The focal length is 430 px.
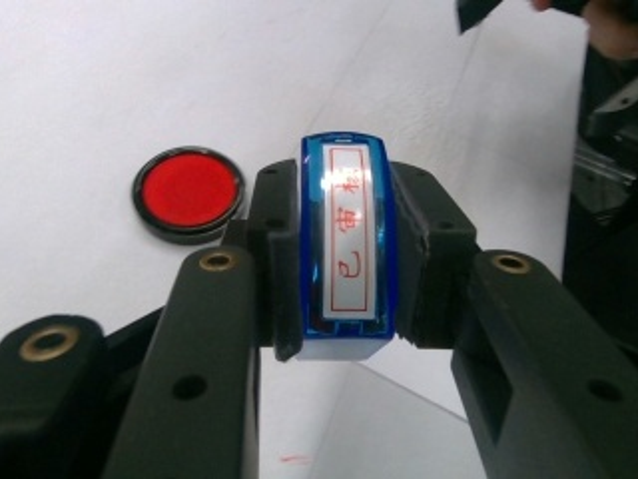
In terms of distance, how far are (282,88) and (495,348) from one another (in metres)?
0.311

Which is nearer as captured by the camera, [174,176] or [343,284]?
[343,284]

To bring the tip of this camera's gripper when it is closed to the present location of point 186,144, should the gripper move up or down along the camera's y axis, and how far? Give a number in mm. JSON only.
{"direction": "up", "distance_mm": 61}

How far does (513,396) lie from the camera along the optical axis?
2.50 inches

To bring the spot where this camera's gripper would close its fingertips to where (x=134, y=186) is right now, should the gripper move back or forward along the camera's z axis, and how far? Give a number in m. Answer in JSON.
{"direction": "forward", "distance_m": 0.152}

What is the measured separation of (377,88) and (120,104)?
201 mm

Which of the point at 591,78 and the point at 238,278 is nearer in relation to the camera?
the point at 238,278

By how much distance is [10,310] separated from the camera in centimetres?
22.2

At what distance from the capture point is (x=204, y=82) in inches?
13.11

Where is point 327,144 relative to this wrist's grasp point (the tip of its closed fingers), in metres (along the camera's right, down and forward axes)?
(0.000, -0.020, 0.002)

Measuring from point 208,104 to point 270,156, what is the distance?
0.220ft

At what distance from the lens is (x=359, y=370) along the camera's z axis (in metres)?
0.235

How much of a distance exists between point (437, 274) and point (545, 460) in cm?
3.9

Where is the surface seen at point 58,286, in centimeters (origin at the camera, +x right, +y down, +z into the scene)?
(-14.3, 2.6, 23.3)

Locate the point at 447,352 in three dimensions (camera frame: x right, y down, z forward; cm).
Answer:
(7.3, 6.4, 24.8)

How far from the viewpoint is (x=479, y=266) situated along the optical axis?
0.079m

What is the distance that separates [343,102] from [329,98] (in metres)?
0.012

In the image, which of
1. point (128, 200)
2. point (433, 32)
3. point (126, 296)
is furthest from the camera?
point (433, 32)

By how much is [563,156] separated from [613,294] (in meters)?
0.122

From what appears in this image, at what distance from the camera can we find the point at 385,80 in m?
0.367

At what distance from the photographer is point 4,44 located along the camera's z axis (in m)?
0.322

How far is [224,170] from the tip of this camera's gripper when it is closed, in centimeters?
18.4

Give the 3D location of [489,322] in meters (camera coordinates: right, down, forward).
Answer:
(0.028, 0.014, 0.073)

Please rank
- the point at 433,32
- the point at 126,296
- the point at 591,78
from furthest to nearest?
the point at 591,78, the point at 433,32, the point at 126,296

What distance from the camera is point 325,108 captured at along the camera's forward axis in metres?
0.339

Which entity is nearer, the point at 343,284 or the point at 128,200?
the point at 343,284

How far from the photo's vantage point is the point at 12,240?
0.794 ft
